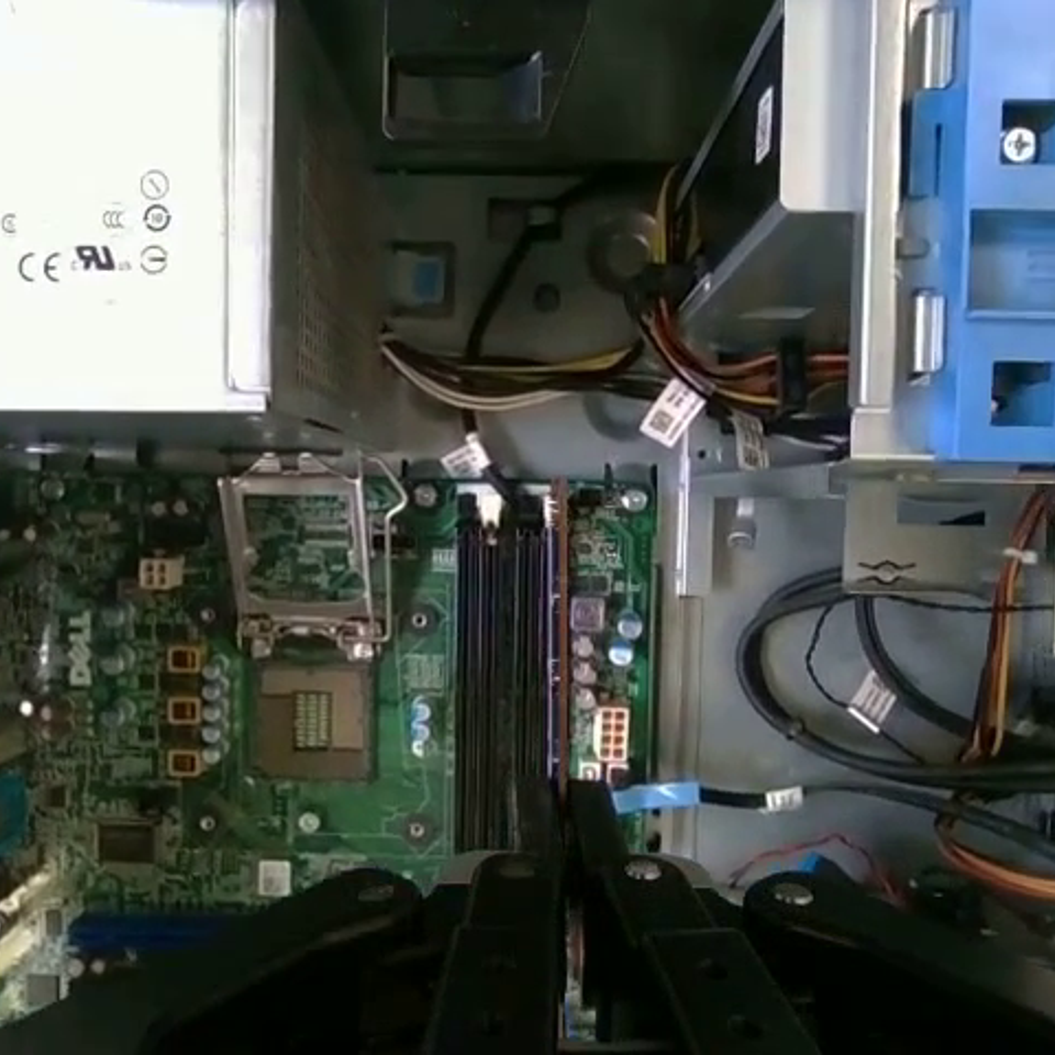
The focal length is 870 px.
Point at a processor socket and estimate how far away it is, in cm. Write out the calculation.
Location: (313, 713)
Edge pixels: (255, 719), (371, 724)
Apparent span = √((371 - 255)² + (724 - 719)²) = 116 px
True span ≈ 4.1 cm
Distance = focal length · true span / apparent span = 870 · 4.1 / 116 = 30.7 cm
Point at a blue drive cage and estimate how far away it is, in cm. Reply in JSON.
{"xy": [1051, 220], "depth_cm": 14.5}
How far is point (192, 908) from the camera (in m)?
0.31
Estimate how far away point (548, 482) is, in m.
0.31
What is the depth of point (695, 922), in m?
0.10
